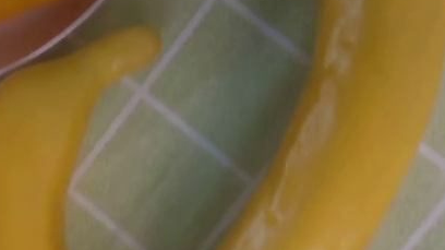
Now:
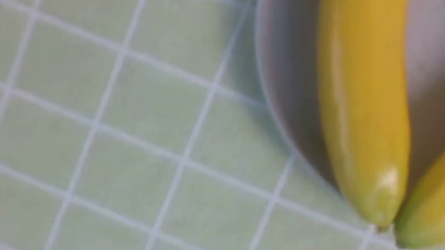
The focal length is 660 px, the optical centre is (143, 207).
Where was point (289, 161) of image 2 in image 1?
out of view
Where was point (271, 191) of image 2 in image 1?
out of view
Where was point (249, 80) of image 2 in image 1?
out of view
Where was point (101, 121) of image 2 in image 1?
out of view
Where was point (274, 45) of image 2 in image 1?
out of view
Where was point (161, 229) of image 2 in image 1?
out of view
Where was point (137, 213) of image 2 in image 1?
out of view
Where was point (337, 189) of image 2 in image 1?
out of view
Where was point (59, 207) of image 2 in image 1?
out of view
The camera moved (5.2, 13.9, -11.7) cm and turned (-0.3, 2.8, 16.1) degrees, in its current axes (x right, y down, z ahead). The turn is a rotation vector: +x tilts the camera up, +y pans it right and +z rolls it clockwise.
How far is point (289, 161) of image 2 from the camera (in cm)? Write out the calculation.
Match in image 1: out of view, so can't triangulate
Estimated depth ≈ 32.9 cm
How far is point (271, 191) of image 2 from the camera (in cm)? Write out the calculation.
Match in image 1: out of view, so can't triangulate
Estimated depth ≈ 33.2 cm
